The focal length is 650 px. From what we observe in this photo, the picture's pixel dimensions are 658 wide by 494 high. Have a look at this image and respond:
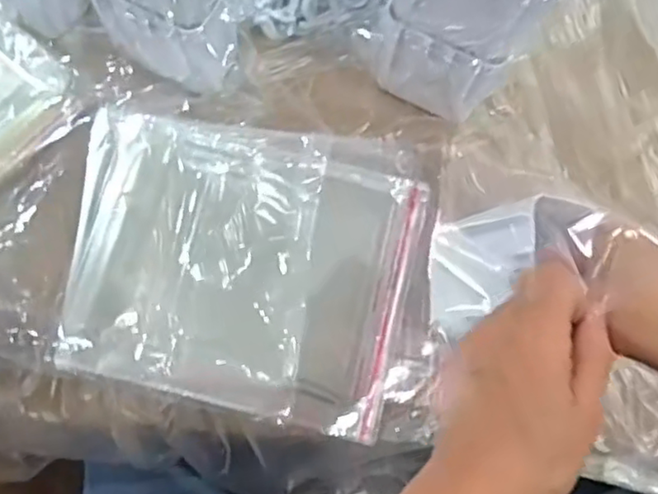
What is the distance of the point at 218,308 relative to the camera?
48.5cm

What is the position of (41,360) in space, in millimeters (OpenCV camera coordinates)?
(-210, 83, 462)

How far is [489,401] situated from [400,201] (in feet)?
0.803

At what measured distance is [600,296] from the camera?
32.4cm

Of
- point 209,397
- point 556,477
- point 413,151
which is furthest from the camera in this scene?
point 413,151

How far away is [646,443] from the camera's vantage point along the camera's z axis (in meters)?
0.478

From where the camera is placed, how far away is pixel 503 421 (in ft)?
0.932

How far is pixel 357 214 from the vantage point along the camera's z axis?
50.8 cm

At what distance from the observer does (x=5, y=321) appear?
18.26 inches

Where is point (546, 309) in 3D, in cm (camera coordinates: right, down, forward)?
(9.7, 2.8, 29.5)

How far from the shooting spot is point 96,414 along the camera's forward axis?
0.486m

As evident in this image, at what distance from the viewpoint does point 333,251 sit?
502 millimetres

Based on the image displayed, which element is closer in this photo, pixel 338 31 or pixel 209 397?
pixel 209 397

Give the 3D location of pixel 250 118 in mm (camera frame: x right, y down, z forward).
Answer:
(-64, -104, 520)

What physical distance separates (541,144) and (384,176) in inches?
5.13

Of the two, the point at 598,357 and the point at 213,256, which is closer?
the point at 598,357

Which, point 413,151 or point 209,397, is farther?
point 413,151

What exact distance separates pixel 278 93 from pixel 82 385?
0.275 metres

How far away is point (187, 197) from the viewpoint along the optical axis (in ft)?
1.652

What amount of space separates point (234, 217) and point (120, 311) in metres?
0.112

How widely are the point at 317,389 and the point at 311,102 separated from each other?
23.0cm

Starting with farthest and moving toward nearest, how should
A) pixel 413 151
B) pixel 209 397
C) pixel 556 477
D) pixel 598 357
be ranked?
pixel 413 151 > pixel 209 397 > pixel 598 357 > pixel 556 477

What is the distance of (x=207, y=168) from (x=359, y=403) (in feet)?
0.705
